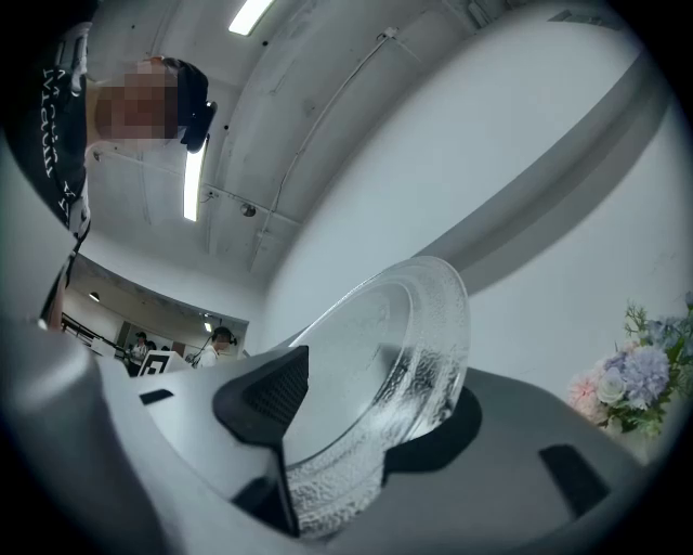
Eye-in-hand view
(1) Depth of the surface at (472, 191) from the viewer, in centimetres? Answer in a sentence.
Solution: Measured from the camera, the surface at (472, 191) is 39.2 cm away.
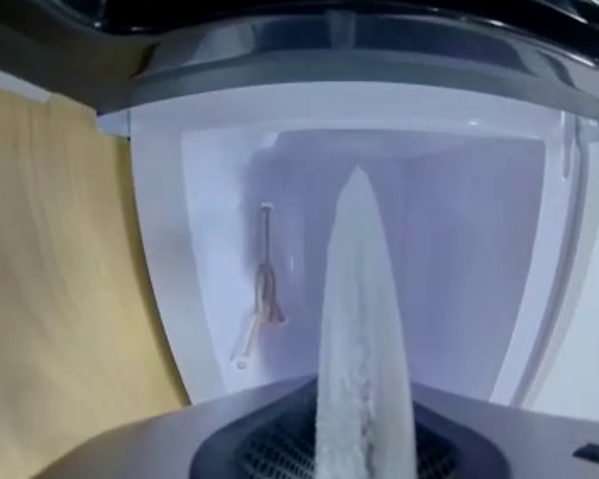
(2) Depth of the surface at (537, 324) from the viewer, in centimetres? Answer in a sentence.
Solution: Measured from the camera, the surface at (537, 324) is 10.8 cm away.
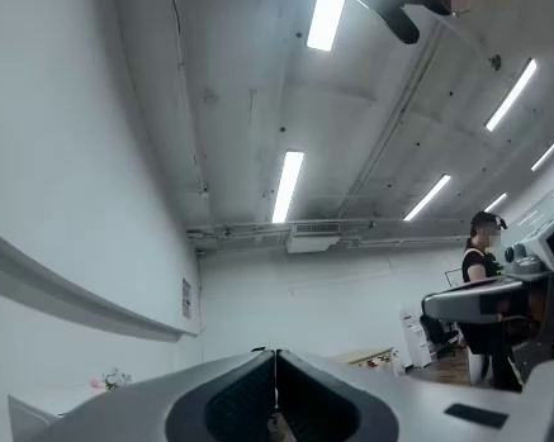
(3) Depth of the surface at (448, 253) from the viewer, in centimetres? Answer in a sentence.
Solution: Measured from the camera, the surface at (448, 253) is 481.6 cm away.
